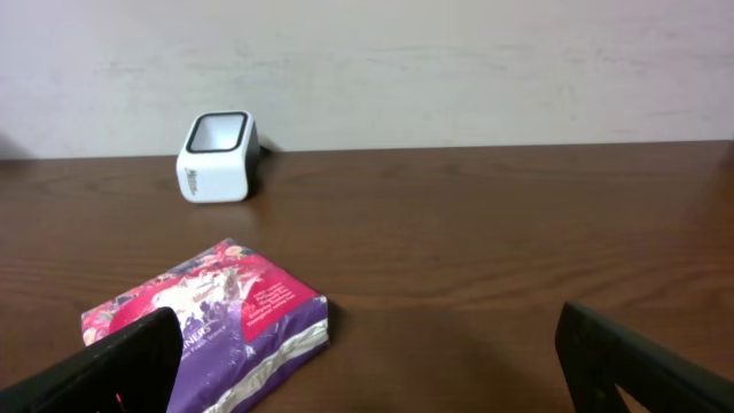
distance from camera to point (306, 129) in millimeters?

599 mm

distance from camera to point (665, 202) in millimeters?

440 mm

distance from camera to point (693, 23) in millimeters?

498 mm

